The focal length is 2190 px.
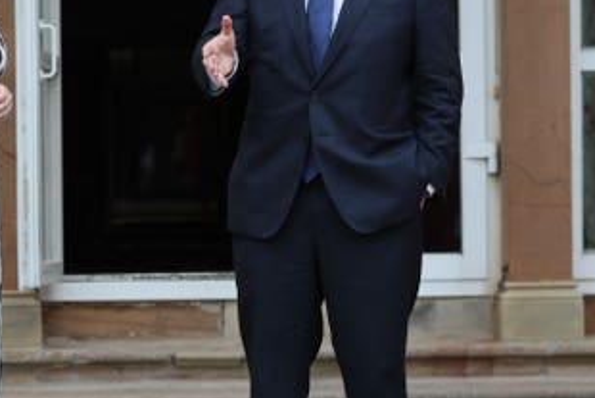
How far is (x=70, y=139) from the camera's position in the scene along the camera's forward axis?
1434 centimetres

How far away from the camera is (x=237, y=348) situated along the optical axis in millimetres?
8204

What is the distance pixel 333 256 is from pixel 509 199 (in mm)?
2675

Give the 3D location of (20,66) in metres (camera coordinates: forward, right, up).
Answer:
(8.10, -1.02, 0.49)

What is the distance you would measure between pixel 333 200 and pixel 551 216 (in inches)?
108

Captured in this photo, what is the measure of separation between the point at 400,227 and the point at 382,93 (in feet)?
1.16

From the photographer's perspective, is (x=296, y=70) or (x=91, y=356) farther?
(x=91, y=356)

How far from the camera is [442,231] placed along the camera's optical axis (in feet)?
28.3

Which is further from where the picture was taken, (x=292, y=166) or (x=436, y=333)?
(x=436, y=333)

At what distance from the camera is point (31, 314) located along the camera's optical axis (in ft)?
26.7

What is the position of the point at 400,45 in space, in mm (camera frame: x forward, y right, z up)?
(5679, 266, 398)

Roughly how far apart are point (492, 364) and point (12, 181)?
1905 millimetres

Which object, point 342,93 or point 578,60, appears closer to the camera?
point 342,93

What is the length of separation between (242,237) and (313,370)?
2350 mm

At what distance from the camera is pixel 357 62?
564 cm

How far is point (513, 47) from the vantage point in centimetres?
824

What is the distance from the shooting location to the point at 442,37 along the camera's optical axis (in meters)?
5.71

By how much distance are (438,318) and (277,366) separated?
2850mm

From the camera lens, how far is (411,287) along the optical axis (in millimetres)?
5777

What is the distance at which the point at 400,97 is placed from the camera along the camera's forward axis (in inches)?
225

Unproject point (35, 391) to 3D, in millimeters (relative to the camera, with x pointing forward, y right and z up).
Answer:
(7865, -940, -688)
